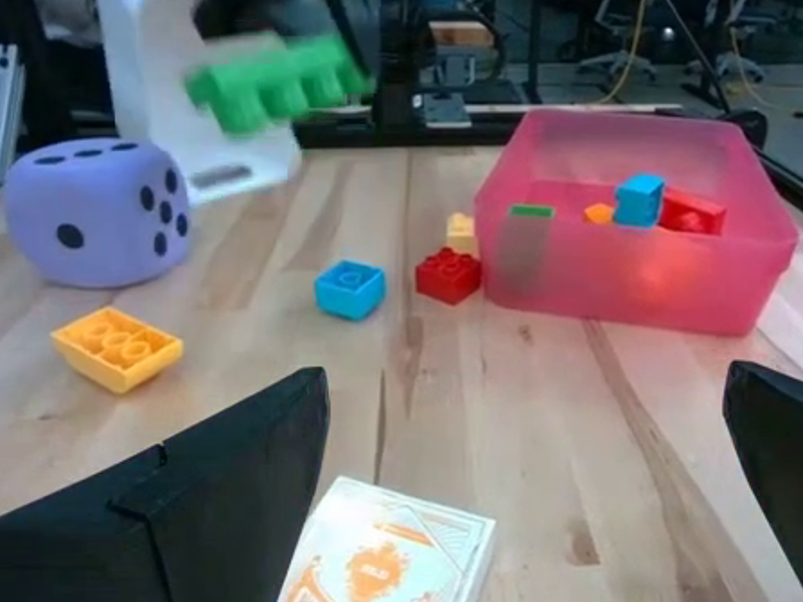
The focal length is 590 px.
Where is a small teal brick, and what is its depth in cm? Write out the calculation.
Location: (349, 288)
Opposite edges: (314, 282), (385, 298)
Size in pixels = √((385 − 314)² + (298 − 282)²) = 73 px
Actual size ≈ 4.3 cm
Depth = focal length × actual size / size in pixels = 590 × 4.3 / 73 = 34.8 cm
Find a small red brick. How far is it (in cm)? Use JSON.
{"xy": [450, 274], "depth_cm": 37.3}
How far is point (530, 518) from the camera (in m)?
0.242
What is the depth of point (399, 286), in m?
0.396
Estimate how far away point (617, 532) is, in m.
0.237
